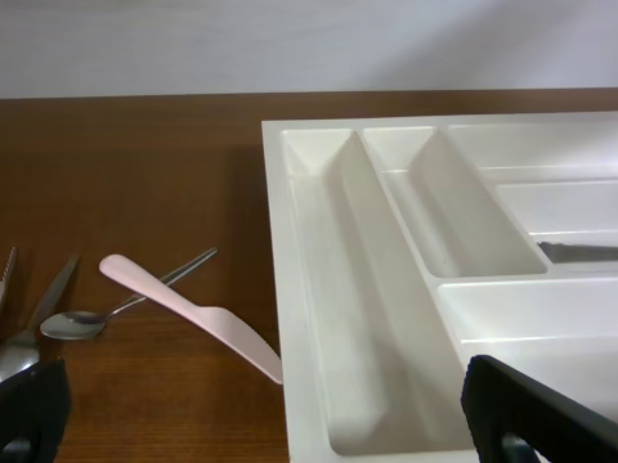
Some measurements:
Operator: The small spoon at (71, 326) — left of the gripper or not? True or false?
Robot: True
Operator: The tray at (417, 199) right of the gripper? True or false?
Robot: True
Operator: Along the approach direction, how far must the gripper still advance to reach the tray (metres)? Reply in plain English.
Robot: 0.30 m along the approach axis.
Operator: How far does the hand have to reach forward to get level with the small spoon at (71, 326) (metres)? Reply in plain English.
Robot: That'd be 0.15 m.
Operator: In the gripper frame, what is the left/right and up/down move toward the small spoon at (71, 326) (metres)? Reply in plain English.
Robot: It's 0.13 m to the left and 0.11 m down.
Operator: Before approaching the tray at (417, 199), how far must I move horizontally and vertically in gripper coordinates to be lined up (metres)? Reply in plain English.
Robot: The in-plane displacement from the gripper axis to the tray at (417, 199) amounts to 0.14 m to the right and 0.08 m down.
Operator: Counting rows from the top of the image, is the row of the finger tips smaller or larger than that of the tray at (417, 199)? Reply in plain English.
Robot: The row number is larger for the finger tips.
